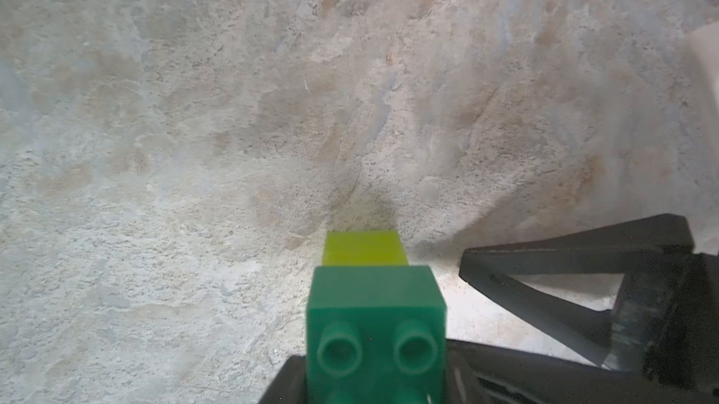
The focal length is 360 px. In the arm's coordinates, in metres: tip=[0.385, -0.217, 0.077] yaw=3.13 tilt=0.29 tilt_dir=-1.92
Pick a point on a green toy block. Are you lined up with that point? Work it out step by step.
Green toy block: pixel (375, 312)
Where the gripper would land: (378, 367)
Error right in the image ~ -0.002 m
Error up in the image ~ 0.024 m
Image right, in the arm's axes = (cos(yaw), sin(yaw)) = (cos(3.13), sin(3.13)) = (-1.000, 0.012)
Image up, in the arm's axes = (-sin(yaw), cos(yaw)) = (-0.012, -1.000)
Move = error right * image right + error up * image up = -0.002 * (-1.000, 0.012) + 0.024 * (-0.012, -1.000) = (0.002, -0.024) m
Goal = tip + move = (0.385, -0.217) + (0.002, -0.024) = (0.387, -0.241) m
Length of the move = sqrt(0.002**2 + (-0.024)**2) = 0.024 m
Lined up (within 0.02 m)? 0.024 >= 0.02, so no
